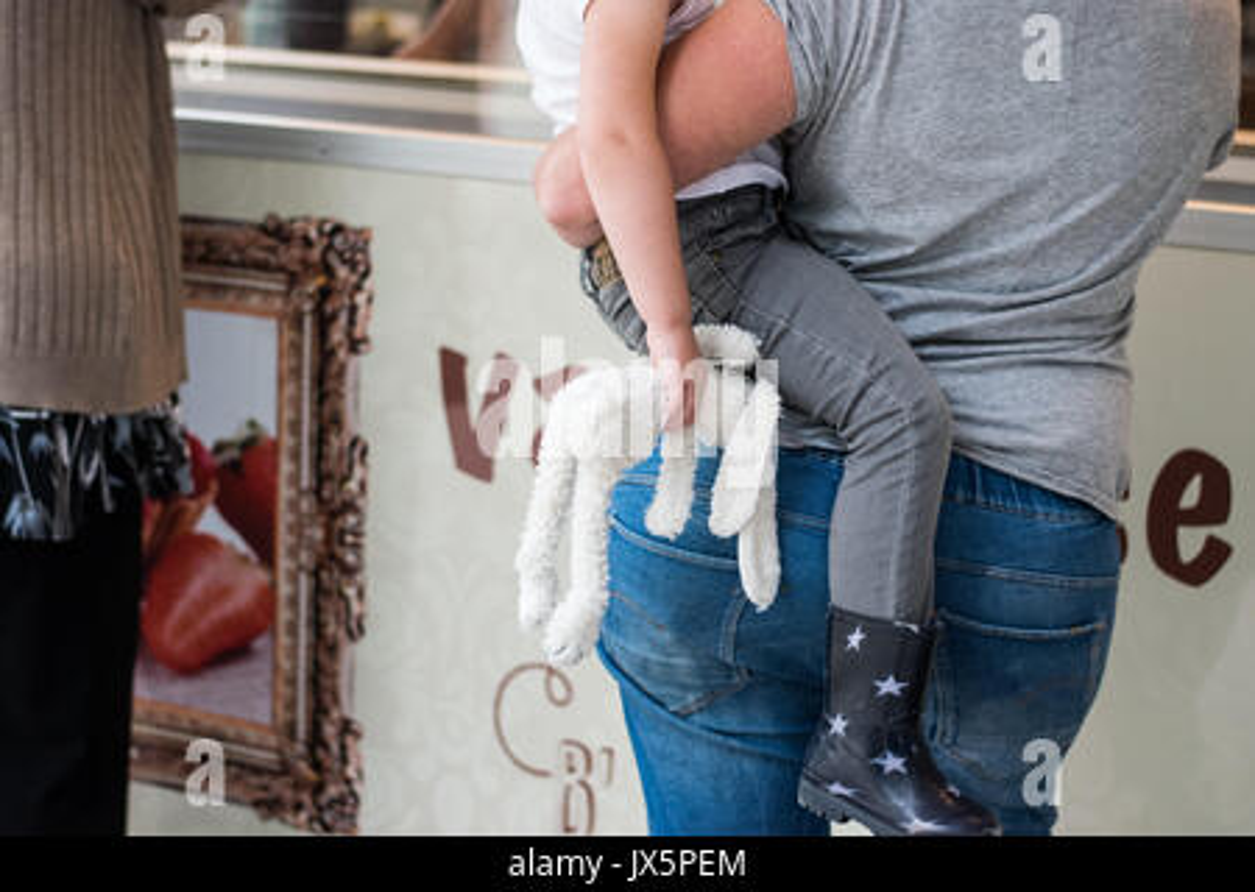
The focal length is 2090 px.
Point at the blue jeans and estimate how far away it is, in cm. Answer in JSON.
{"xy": [773, 662], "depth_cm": 176.8}
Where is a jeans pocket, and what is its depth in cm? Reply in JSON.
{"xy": [673, 620], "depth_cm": 177.0}
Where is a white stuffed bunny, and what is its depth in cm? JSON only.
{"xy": [626, 439], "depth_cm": 169.1}
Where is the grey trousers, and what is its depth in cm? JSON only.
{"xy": [821, 383], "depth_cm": 169.4}
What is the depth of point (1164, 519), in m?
2.36
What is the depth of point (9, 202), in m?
2.14
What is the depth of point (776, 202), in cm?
175.3
